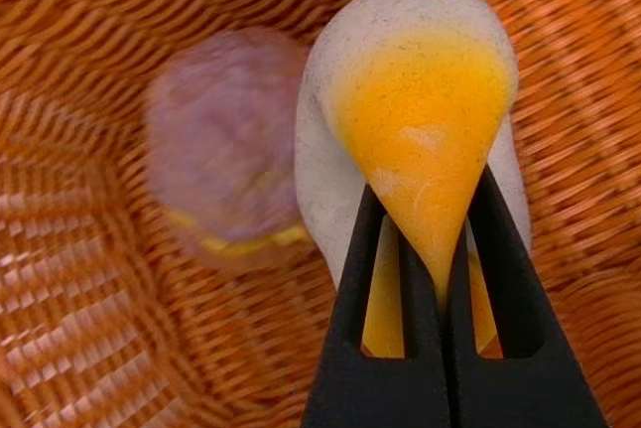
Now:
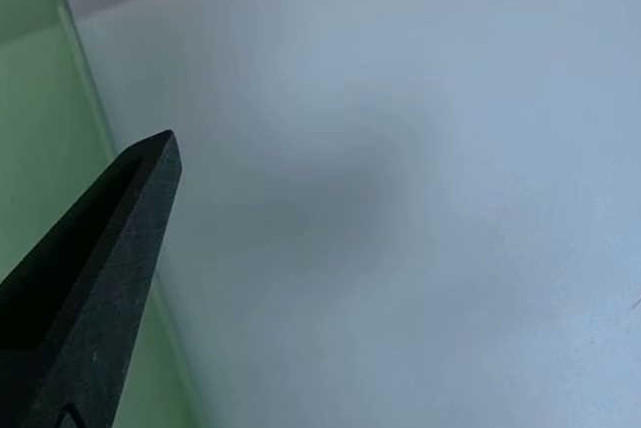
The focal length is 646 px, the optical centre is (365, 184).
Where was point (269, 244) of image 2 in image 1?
out of view
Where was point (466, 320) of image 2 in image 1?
out of view
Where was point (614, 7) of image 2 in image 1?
out of view
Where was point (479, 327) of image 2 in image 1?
out of view
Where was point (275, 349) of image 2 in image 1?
out of view
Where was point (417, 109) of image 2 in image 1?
out of view
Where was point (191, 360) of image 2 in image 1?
out of view
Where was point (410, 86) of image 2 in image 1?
out of view
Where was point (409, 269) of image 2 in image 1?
out of view
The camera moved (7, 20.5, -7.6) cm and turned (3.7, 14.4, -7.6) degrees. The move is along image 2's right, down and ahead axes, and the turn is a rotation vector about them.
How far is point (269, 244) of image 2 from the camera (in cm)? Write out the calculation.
Same point in image 1: out of view, so can't triangulate
Depth ≈ 28.4 cm
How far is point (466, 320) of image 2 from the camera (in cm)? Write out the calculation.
Same point in image 1: out of view, so can't triangulate
Depth ≈ 27.5 cm
